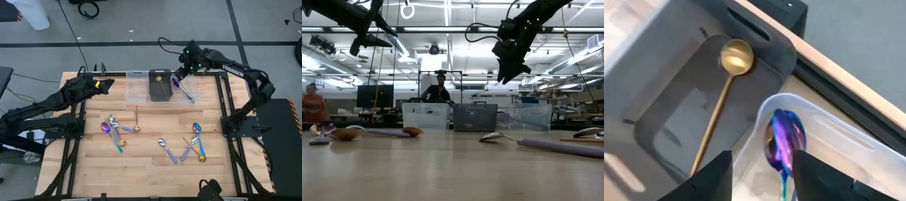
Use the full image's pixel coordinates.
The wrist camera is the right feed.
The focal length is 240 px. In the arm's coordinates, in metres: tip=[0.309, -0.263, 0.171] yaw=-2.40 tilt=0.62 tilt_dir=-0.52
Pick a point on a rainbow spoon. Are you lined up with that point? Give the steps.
Rainbow spoon: at (784, 149)
Where the gripper would land if lowered straight down: (780, 166)
Offset right in the image ≈ 0.004 m
Offset up in the image ≈ 0.016 m
Image right, in the arm's axes = (cos(yaw), sin(yaw)) = (cos(-2.40), sin(-2.40)) = (-0.737, -0.675)
Image up, in the arm's axes = (-sin(yaw), cos(yaw)) = (0.675, -0.737)
Move = offset right × image right + offset up × image up = 0.004 × (-0.737, -0.675) + 0.016 × (0.675, -0.737) = (0.008, -0.014) m
New position = tip + move = (0.309, -0.263) + (0.008, -0.014) = (0.317, -0.277) m
Distance to move = √(0.008² + (-0.014)²) = 0.016 m
Lined up (within 0.02 m)? 0.016 < 0.02, so yes
